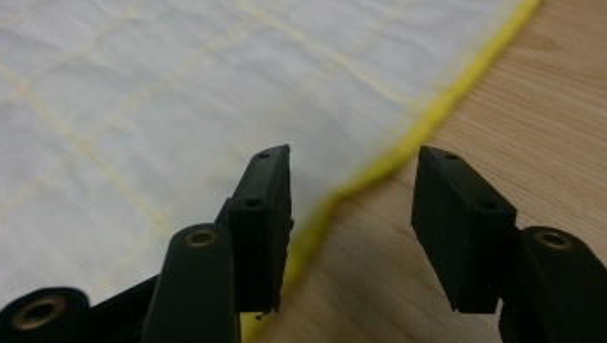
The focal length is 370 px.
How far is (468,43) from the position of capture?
158 mm

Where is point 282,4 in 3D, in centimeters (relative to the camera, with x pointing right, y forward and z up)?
(-1.0, 17.2, 7.8)

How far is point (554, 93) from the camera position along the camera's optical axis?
0.14 metres

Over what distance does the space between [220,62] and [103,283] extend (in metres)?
0.09

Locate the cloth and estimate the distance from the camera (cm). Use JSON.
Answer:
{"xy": [126, 66], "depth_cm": 16.0}

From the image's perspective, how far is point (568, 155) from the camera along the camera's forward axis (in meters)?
0.13

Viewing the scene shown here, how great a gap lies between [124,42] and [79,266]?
100 mm

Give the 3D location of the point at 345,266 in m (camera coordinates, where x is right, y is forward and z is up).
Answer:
(0.013, 0.115, -0.029)

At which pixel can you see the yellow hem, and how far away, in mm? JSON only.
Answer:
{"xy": [432, 110], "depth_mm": 142}

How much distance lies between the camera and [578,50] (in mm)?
153

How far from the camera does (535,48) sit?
15.5 centimetres

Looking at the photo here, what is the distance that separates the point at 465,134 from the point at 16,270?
15.8 centimetres

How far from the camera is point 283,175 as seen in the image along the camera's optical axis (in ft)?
0.30

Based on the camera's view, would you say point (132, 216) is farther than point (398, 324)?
Yes

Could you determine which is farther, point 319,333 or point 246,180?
point 319,333

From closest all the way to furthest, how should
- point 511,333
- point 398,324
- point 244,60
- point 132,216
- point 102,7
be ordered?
point 511,333 → point 398,324 → point 132,216 → point 244,60 → point 102,7

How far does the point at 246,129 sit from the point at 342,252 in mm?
59

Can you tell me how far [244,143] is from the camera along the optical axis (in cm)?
13.9

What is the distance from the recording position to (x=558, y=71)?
0.15 metres
